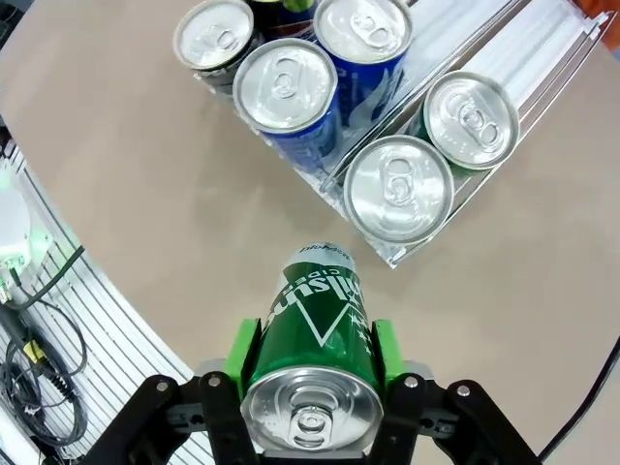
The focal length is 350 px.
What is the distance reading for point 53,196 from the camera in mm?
341

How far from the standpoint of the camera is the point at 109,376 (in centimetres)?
50.0

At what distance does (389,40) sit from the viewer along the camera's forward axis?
0.152m

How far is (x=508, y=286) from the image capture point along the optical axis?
11.45 inches

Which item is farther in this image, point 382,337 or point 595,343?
point 595,343

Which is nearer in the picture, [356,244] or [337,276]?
[337,276]

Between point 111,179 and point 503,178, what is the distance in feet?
1.293

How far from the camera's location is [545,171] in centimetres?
27.7

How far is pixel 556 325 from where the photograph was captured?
0.286 metres

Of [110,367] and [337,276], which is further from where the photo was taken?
[110,367]

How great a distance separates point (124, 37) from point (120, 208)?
0.673 feet

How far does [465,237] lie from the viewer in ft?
0.961

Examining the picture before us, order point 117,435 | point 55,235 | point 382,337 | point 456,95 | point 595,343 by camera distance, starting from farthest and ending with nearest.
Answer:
point 55,235
point 595,343
point 456,95
point 382,337
point 117,435

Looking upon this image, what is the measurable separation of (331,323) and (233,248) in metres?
0.214

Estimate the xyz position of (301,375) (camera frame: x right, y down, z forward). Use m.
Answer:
(-0.002, 0.040, 0.098)

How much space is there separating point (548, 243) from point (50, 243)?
716 mm

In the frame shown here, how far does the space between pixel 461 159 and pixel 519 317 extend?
220 millimetres

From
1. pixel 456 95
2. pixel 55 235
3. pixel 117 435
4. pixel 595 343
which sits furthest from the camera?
pixel 55 235

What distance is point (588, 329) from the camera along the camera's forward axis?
28.1 centimetres

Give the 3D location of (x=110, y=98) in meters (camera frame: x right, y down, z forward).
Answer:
(-0.222, -0.160, 0.324)

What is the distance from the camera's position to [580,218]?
276mm

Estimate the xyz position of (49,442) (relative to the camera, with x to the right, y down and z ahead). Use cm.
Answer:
(-55.6, 43.2, 50.3)

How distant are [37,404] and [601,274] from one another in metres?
0.976
